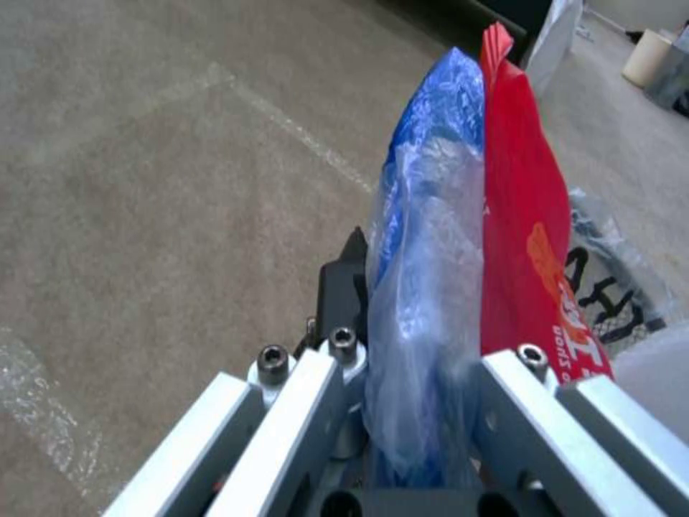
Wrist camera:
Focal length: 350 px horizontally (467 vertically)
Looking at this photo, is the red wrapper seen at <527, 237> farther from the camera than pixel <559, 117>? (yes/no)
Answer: No
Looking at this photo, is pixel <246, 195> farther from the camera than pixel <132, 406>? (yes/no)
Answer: Yes
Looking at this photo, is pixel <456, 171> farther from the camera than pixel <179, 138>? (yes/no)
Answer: No
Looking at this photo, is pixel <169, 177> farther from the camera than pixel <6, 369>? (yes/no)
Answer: Yes
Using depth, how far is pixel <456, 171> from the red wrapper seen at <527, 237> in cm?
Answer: 2.6 centimetres
